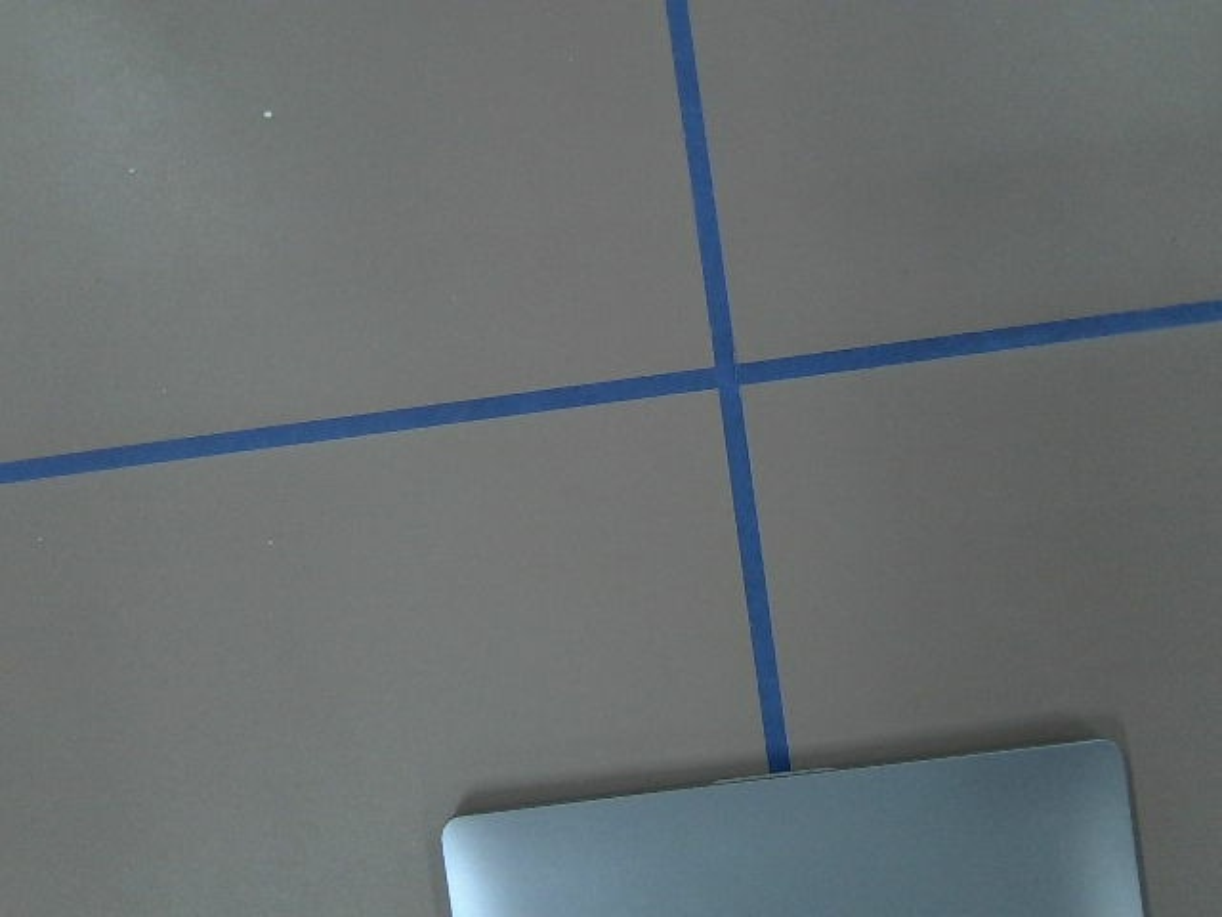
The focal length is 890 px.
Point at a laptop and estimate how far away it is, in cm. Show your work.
Location: (1020, 831)
Opposite edges: (445, 828), (1133, 828)
Span in the image = 1133 − 445 = 688 px
Actual span ≈ 30.6 cm
Distance = focal length × actual span / span in the image = 890 × 30.6 / 688 = 39.6 cm
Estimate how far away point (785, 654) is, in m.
0.405
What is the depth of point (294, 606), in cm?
41.9
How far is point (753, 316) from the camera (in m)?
0.403
